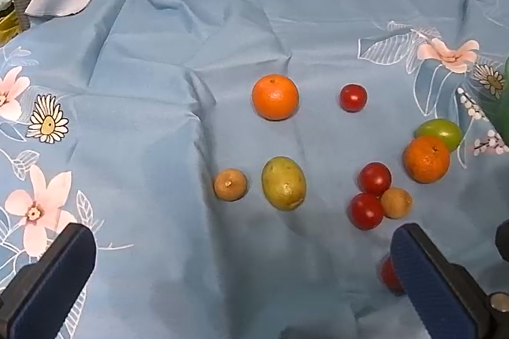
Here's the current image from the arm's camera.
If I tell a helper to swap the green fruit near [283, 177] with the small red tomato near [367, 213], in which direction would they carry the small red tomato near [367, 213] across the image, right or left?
left
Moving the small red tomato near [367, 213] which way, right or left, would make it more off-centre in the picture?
right
